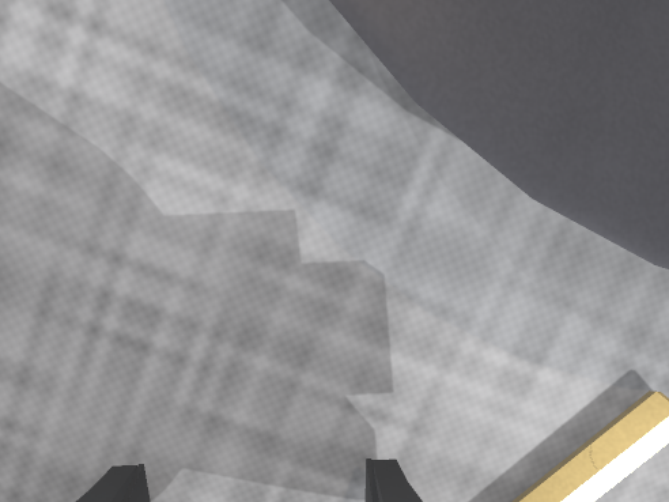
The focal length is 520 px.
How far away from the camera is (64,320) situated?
0.08 metres

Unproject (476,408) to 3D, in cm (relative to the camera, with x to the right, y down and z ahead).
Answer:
(2.4, 2.7, 8.9)

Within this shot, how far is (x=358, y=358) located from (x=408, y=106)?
0.04m

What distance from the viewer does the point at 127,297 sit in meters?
0.08

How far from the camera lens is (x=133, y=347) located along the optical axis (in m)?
0.08

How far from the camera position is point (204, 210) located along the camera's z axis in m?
0.08

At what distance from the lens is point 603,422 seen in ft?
0.30

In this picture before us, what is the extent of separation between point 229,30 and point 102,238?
0.04 meters

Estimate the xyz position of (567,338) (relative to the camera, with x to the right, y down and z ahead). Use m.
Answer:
(0.039, 0.015, 0.088)

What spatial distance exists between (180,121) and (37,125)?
0.82 inches

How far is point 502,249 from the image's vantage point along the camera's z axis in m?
0.09

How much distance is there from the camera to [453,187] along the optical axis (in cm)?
8.2

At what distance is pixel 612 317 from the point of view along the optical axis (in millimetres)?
88

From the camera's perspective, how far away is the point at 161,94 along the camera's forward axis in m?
0.08

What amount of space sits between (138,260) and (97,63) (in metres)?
0.03

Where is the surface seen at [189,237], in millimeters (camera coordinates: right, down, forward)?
(-22, -2, 80)
